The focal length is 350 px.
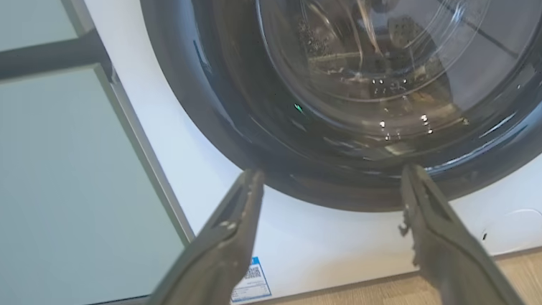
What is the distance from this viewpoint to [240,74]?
36.1 cm

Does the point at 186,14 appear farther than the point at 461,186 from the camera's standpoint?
No

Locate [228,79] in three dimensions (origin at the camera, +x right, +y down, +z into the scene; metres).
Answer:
(-0.041, -0.073, 0.359)

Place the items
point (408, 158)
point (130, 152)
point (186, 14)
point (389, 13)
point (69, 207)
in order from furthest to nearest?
point (69, 207) > point (130, 152) > point (408, 158) > point (389, 13) > point (186, 14)

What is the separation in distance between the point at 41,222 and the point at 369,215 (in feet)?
1.417

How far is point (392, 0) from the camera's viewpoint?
34.5 centimetres

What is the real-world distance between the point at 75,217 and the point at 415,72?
46.7 centimetres

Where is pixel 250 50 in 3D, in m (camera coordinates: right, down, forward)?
(-0.019, -0.101, 0.353)

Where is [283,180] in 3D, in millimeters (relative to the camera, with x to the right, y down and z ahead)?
(16, 33, 417)

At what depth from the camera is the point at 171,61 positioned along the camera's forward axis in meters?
0.338

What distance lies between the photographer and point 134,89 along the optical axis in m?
0.387

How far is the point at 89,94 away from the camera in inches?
15.79

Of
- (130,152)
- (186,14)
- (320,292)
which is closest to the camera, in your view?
(186,14)

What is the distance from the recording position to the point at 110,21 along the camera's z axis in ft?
1.136

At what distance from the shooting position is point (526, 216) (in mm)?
506

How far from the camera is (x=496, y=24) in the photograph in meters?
0.341

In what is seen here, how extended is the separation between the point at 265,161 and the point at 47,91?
0.762 ft

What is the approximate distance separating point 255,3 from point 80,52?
178mm

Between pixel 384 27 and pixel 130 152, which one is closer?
pixel 384 27

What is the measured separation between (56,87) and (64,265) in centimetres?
29.5

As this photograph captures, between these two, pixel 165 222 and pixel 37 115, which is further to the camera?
pixel 165 222

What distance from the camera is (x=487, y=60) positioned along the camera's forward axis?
36.0 cm

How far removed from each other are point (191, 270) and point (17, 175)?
478 mm
